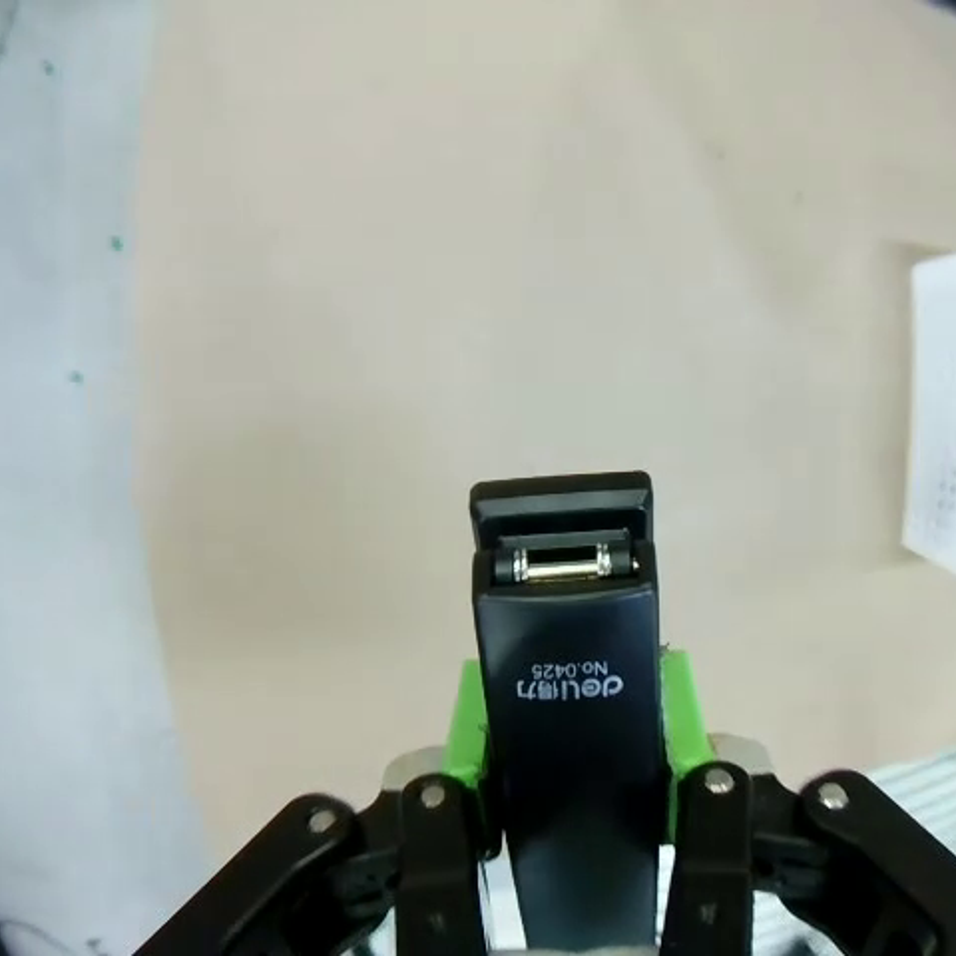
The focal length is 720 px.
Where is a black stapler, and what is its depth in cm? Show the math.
Location: (560, 598)
Opposite edges: (486, 718), (661, 706)
Apparent size = √((661 − 486)² + (718 − 706)²) = 175 px
Physical size ≈ 2.7 cm
Depth = focal length × physical size ÷ apparent size = 720 × 2.7 ÷ 175 = 11.1 cm
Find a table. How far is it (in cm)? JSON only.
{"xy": [482, 239], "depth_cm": 36.0}
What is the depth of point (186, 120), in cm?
31.4
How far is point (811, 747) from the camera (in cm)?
46.7
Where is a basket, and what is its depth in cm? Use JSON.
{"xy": [941, 459], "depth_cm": 40.8}
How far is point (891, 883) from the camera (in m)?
0.08
